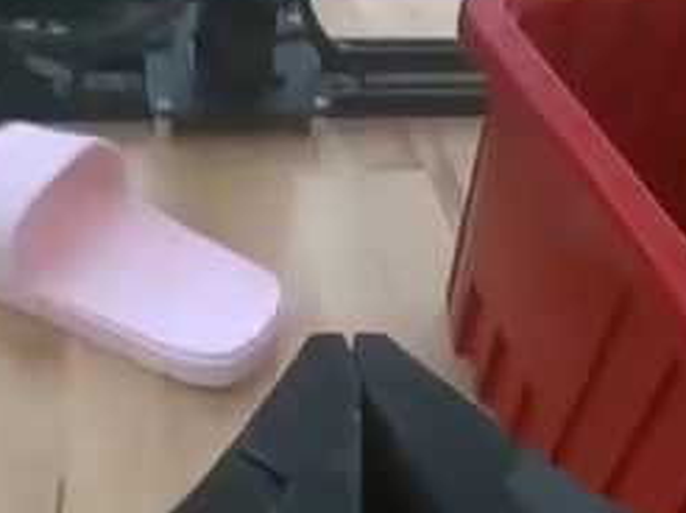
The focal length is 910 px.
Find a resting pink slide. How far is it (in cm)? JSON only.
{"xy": [26, 218], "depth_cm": 47.0}
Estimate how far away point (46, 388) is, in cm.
46.0
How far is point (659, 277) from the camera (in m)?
0.277
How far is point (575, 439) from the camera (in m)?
0.365
